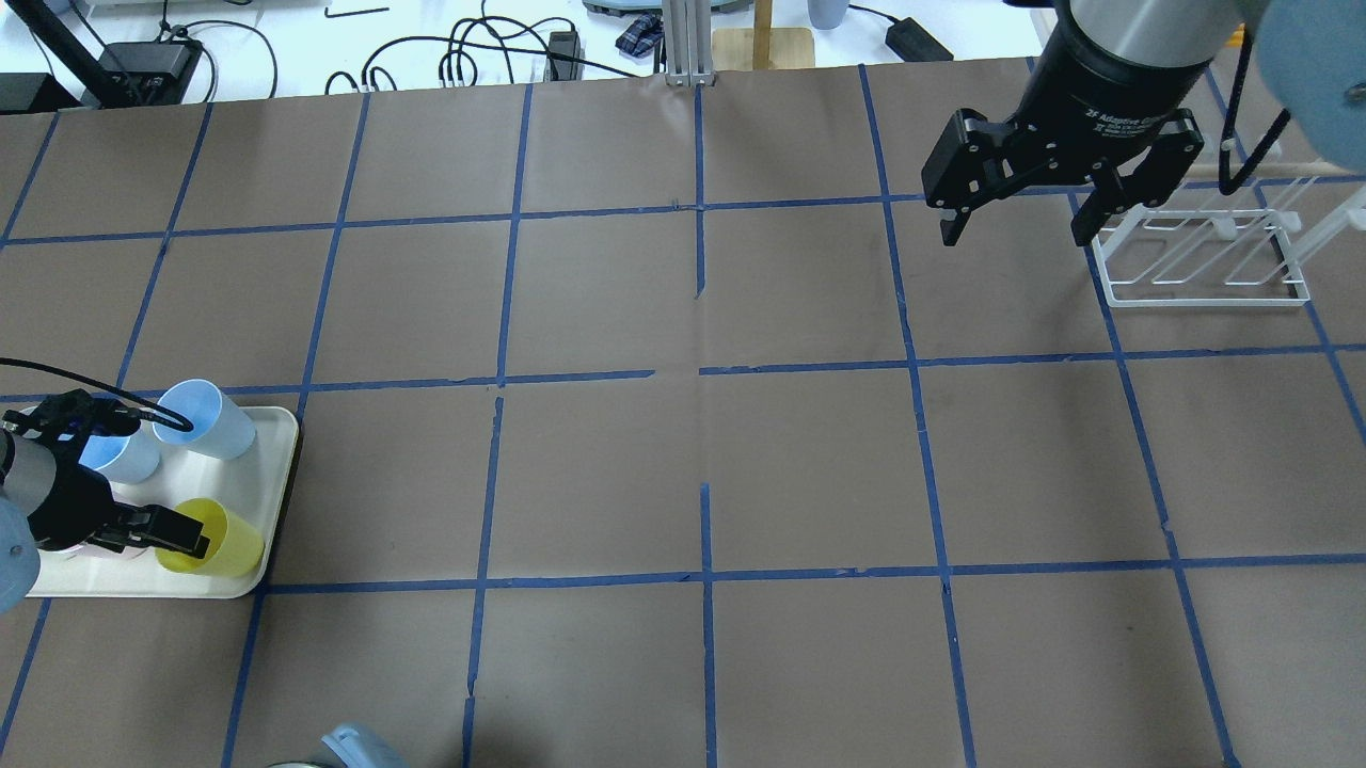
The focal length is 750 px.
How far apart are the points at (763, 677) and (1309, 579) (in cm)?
55.9
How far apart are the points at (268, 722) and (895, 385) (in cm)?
75.3
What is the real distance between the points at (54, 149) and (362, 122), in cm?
45.8
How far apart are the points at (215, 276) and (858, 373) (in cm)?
84.2
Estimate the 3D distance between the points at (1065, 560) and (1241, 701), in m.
0.194
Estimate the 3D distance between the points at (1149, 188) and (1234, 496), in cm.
50.2
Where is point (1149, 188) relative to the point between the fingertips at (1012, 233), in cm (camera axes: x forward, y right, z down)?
-5.7, 6.1, -1.6
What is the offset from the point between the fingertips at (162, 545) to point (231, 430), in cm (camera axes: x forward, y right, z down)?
7.3, 2.4, -11.2
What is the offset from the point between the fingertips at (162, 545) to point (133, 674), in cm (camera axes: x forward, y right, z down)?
2.3, -4.6, 14.0
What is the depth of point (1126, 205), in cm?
47.5
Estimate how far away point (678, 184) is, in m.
0.995
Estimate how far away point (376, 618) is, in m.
0.783
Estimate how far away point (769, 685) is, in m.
0.737
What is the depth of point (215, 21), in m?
1.302
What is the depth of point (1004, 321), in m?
0.891
